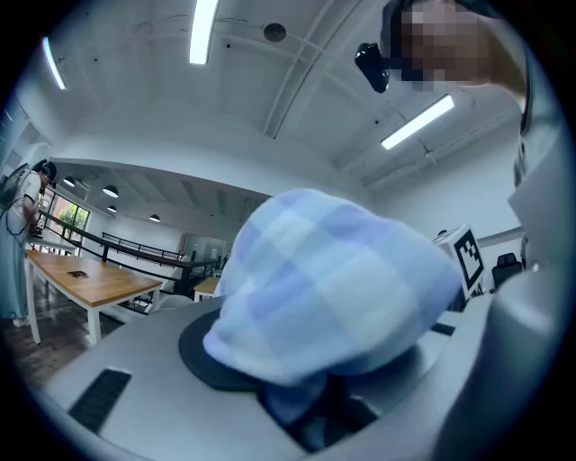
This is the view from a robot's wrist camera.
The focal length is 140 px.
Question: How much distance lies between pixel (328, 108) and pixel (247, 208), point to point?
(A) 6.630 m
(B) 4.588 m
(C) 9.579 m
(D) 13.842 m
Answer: (B)

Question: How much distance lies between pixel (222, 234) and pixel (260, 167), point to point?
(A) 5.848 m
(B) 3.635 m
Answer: (A)

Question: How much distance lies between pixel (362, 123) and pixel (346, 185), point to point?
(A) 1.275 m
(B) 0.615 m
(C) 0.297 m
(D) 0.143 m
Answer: (A)

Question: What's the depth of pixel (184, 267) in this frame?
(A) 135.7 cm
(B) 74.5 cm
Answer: (A)

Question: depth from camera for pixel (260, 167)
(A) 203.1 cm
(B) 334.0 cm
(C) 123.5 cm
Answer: (A)

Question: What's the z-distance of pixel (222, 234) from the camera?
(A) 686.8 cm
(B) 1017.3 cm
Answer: (A)

